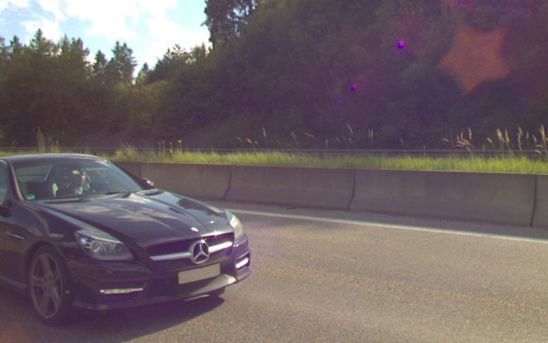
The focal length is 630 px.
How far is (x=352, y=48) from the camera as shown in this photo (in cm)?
3506

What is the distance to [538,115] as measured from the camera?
30913mm

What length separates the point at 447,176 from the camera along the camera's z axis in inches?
423

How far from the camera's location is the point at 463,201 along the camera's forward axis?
10.5m

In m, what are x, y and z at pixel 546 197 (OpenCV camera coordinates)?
(4.19, 0.38, 9.58)

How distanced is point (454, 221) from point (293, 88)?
30581mm

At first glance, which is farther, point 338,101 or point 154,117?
point 154,117

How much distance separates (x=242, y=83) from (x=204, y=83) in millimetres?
3555

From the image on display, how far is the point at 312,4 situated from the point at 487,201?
31.6m

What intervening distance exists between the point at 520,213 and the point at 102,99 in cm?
5934

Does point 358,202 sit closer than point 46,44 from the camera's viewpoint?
Yes

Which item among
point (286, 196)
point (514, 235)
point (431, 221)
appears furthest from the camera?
point (286, 196)

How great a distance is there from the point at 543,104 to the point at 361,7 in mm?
14155

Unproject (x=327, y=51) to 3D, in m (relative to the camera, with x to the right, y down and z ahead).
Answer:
(3.37, -7.36, 38.93)

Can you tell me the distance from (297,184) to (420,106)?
82.6 ft

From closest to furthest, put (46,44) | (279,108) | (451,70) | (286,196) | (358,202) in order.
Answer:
(358,202) → (286,196) → (451,70) → (279,108) → (46,44)

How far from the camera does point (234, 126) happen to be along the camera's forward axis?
49.9 metres

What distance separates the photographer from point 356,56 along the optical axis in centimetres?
3553

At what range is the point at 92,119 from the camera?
6269 cm

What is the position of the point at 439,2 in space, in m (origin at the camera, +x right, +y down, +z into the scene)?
(9.34, -9.26, 34.56)

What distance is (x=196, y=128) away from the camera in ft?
173

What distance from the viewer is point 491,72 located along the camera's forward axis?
30.9m

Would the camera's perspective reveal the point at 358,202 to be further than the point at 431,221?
Yes
